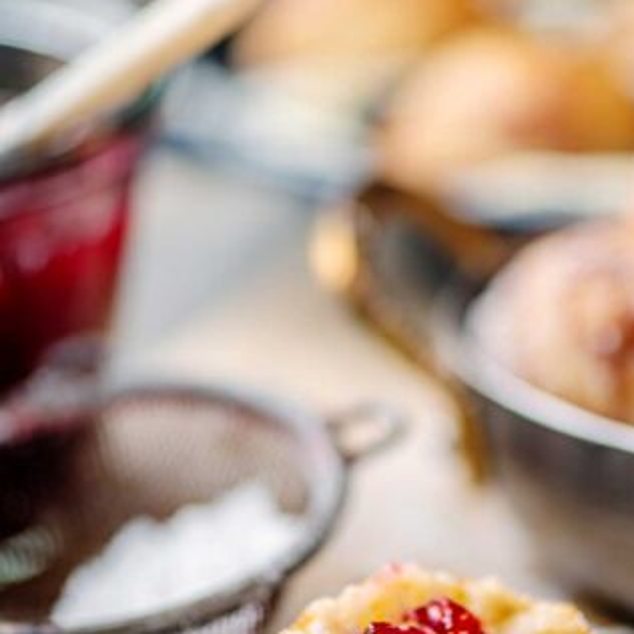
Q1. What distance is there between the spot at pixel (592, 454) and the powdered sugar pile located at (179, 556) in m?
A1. 0.066 m

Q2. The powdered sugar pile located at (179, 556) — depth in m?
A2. 0.407 m

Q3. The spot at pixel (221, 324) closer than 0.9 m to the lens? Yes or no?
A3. yes

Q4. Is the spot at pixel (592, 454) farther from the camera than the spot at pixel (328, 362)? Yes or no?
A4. no

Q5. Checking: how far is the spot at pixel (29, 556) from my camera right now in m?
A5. 0.428 m

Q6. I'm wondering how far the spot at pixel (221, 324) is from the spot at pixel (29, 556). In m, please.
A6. 0.118 m

